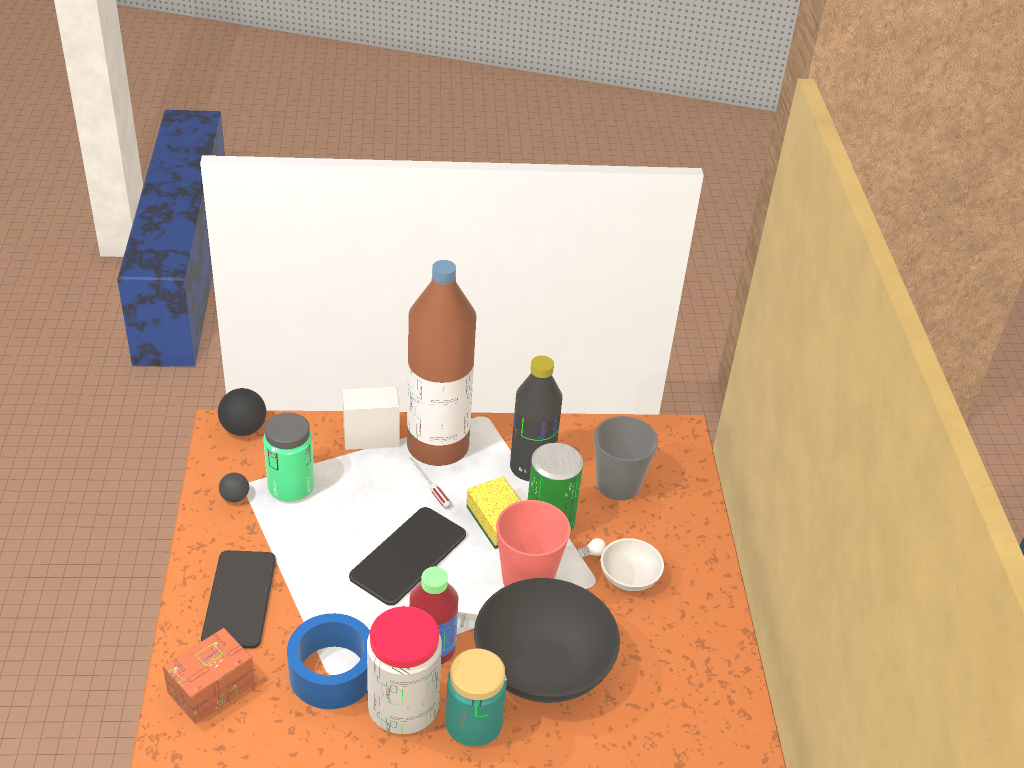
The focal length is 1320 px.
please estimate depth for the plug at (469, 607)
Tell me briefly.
Roughly 5.4 feet.
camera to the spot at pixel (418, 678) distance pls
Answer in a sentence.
It's roughly 4.7 feet from the lens.
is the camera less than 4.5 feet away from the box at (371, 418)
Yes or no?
No
